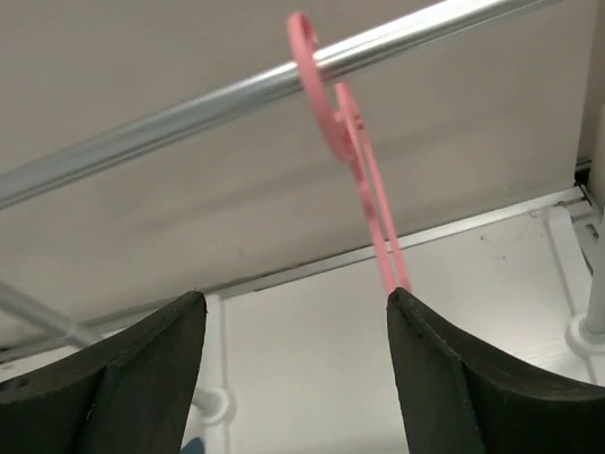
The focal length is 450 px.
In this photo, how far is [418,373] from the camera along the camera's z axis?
4.25 inches

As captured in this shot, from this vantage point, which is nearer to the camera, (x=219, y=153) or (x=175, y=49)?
(x=175, y=49)

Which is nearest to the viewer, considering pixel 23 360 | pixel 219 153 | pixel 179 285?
pixel 219 153

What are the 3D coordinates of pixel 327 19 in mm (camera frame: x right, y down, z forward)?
(25, -208, 454)

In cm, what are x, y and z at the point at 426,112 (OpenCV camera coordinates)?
(15.3, -14.1, 55.5)

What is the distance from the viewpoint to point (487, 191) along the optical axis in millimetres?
674

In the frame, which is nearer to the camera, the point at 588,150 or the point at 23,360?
the point at 588,150

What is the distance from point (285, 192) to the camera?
2.099 feet

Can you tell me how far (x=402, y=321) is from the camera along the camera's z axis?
0.412ft

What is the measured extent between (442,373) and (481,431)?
20 mm

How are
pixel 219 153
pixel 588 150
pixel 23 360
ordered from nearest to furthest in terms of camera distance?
pixel 219 153
pixel 588 150
pixel 23 360

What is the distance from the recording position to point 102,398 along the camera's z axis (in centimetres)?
7.7

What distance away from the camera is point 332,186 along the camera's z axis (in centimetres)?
64.0

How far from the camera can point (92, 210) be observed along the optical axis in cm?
63.2

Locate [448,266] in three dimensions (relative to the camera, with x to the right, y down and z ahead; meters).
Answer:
(0.220, 0.059, 0.668)

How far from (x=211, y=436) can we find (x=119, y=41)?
51.8 cm

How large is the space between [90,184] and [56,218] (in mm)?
93

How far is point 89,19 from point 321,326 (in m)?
0.493

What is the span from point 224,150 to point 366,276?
0.985 ft

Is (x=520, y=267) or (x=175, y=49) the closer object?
(x=175, y=49)

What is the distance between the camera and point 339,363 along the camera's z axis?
2.115 feet

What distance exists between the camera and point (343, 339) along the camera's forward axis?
66.3 centimetres

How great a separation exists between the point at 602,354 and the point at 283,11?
522 mm
